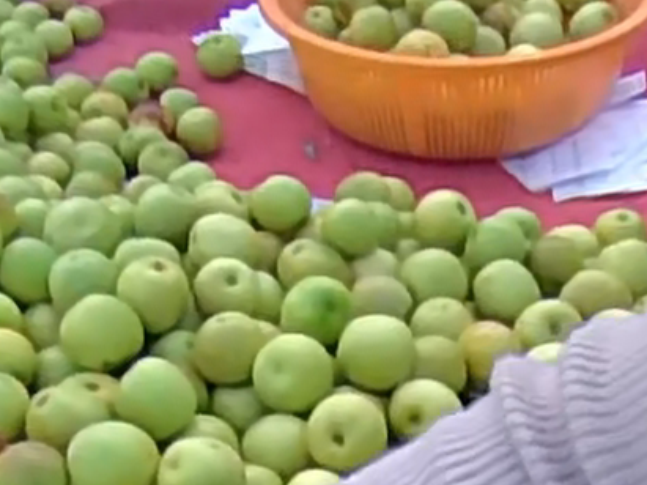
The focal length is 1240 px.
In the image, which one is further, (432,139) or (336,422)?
(432,139)

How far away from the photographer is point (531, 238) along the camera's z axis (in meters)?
0.689

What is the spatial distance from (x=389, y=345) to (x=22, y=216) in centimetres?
24.5

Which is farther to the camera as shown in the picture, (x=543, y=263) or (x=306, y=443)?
(x=543, y=263)

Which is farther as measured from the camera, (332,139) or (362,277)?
(332,139)

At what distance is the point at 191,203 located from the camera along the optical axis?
0.647 metres

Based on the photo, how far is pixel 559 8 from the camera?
0.896m

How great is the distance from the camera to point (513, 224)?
68.4 cm

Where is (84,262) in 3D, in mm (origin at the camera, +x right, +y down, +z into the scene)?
(-115, 10, 594)

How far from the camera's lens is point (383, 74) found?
78.5 centimetres

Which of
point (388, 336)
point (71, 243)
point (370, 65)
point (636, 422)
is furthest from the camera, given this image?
point (370, 65)

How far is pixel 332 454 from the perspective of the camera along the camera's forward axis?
1.652 ft

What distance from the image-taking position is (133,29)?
3.536 feet

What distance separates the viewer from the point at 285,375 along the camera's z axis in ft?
1.736

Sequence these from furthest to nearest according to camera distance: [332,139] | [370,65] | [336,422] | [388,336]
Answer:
1. [332,139]
2. [370,65]
3. [388,336]
4. [336,422]

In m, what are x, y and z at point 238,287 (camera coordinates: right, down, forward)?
(-0.041, 0.022, 0.591)

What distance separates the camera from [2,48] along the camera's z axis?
3.386ft

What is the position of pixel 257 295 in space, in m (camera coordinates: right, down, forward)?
(-0.032, 0.026, 0.596)

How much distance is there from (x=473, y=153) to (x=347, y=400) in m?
0.370

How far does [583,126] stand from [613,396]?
0.582 meters

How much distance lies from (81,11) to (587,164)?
0.486 meters

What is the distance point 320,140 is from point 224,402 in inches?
14.25

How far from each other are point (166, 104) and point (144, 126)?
0.058 m
